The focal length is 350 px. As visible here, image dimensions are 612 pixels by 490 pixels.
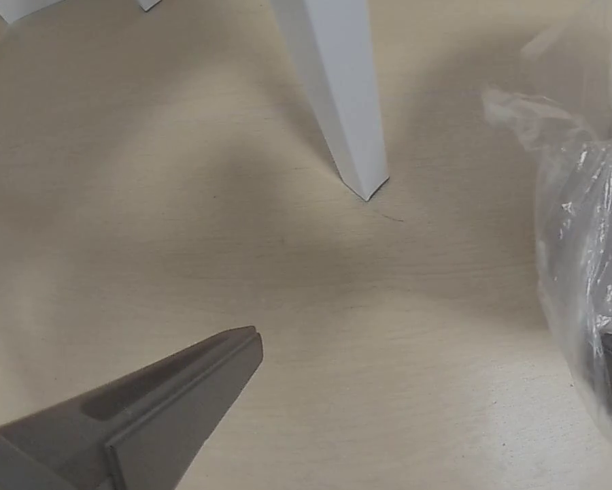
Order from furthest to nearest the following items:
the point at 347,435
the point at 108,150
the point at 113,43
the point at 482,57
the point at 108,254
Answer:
the point at 113,43
the point at 108,150
the point at 108,254
the point at 482,57
the point at 347,435

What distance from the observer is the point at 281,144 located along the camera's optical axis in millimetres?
283

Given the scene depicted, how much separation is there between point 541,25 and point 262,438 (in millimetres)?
428

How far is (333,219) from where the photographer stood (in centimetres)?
25.8

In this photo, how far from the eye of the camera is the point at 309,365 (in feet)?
0.796

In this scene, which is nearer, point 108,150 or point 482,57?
point 482,57

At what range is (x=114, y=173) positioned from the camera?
1.055 feet

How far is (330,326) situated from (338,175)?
0.109 metres

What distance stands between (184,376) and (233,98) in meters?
0.278

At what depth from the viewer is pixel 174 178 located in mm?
302

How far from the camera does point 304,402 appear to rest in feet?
0.782

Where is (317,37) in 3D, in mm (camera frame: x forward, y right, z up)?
(100, 1, 65)

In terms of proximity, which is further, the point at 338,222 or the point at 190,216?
the point at 190,216

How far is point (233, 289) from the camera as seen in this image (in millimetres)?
267

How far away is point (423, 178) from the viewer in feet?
0.811

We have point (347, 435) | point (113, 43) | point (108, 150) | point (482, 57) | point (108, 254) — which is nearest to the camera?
point (347, 435)

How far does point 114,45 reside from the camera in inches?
14.72

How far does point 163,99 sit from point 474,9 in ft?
1.061

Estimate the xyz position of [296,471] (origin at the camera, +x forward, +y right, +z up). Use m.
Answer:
(0.230, -0.014, -0.153)

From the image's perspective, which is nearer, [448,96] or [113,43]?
[448,96]

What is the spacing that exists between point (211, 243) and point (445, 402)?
200 millimetres

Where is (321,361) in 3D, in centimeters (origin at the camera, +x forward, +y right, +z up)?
(24.1, 0.8, -7.8)

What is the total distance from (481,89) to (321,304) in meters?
0.215
